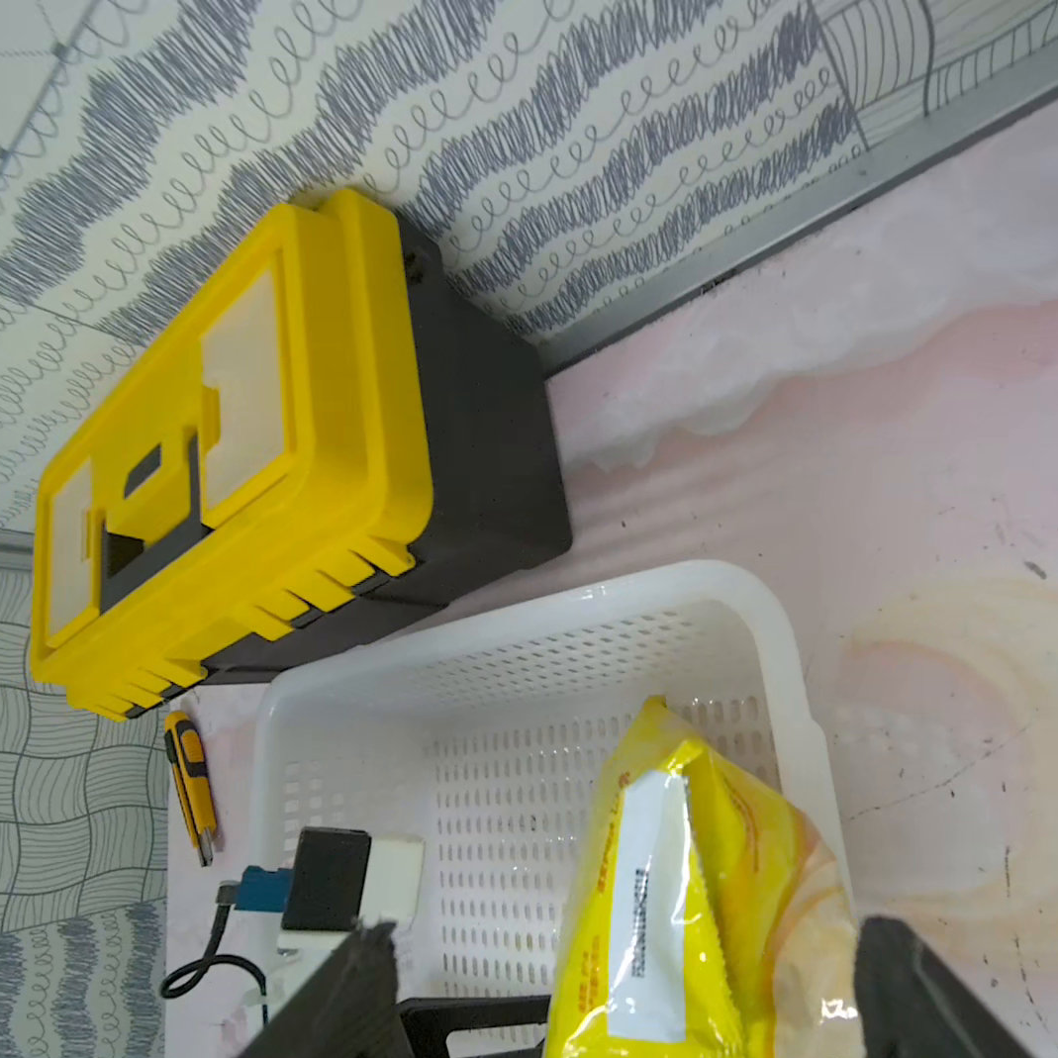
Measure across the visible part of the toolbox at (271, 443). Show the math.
Real size ~ 36.0 cm
Endpoints: (36, 533), (529, 346)
Size in the image = sqrt((529 - 36)**2 + (533 - 346)**2) = 527 px
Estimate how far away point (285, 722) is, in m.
0.411
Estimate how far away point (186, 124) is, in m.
0.295
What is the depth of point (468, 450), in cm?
34.0
